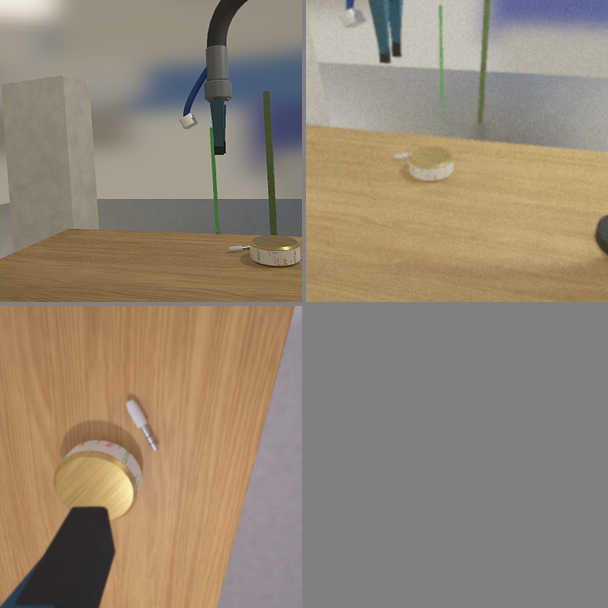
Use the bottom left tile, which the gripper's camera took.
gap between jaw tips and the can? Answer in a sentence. From the end effector fingertips to the can it is 202 mm.
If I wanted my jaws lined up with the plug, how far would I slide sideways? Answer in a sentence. With respect to the gripper tips, the lateral displacement of the plug is 56 mm to the left.
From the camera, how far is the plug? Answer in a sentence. The depth of the plug is 255 mm.
